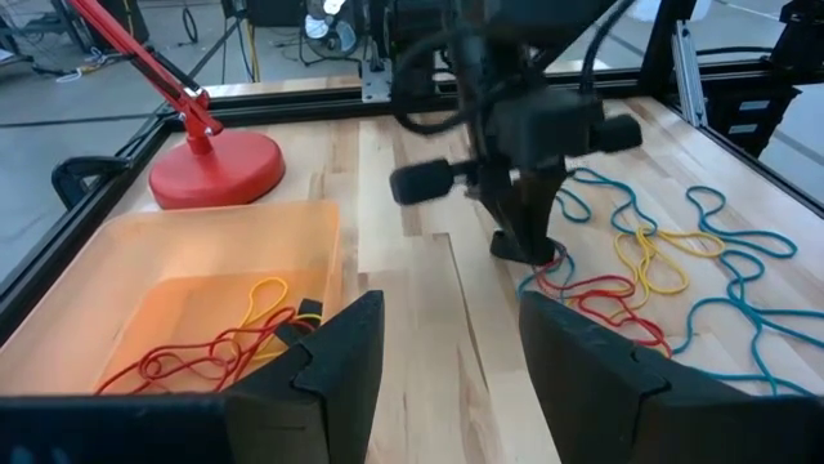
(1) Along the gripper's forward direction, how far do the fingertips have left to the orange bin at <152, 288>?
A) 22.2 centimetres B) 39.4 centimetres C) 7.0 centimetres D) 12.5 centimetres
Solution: A) 22.2 centimetres
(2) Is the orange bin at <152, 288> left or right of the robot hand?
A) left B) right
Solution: A) left
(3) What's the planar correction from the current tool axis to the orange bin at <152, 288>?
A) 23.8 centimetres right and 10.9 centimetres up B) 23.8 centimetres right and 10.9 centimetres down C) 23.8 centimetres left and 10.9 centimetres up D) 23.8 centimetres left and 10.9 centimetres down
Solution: D) 23.8 centimetres left and 10.9 centimetres down
